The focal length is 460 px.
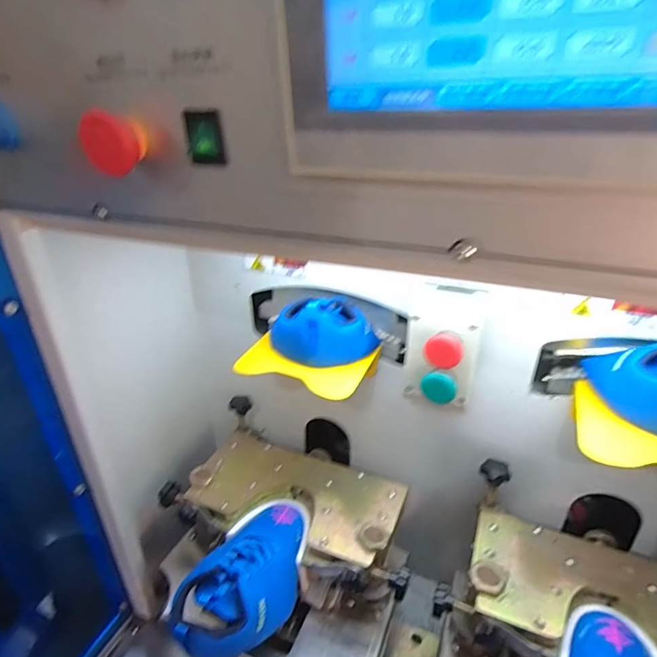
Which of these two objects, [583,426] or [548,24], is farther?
[583,426]

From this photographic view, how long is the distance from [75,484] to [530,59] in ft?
1.973

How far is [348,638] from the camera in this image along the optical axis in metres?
0.529

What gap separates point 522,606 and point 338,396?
0.291m

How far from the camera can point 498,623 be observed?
460 millimetres

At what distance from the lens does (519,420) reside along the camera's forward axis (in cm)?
55.4

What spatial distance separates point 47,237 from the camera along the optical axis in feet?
1.337

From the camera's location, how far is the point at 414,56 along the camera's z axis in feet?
0.700

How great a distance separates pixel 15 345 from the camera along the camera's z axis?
0.444m

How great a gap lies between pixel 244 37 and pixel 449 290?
34.5cm

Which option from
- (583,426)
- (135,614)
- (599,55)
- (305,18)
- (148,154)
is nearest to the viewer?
(599,55)

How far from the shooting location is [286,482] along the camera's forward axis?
2.067 ft

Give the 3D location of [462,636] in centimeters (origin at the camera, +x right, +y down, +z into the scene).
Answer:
(15.5, 35.9, 51.7)

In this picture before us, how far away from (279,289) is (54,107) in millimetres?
366

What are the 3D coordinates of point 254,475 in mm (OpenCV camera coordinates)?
(-105, 210, 632)

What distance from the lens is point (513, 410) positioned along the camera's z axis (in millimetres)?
553

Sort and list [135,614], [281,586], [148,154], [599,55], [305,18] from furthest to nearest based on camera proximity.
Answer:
[135,614]
[281,586]
[148,154]
[305,18]
[599,55]

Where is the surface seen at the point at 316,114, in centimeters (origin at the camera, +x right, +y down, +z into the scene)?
(-0.7, -11.0, 24.1)

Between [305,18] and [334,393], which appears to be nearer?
[305,18]

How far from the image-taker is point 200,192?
29.9cm

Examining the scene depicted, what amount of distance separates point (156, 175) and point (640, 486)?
0.617 m

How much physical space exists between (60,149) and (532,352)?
491 millimetres

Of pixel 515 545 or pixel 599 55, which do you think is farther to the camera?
pixel 515 545
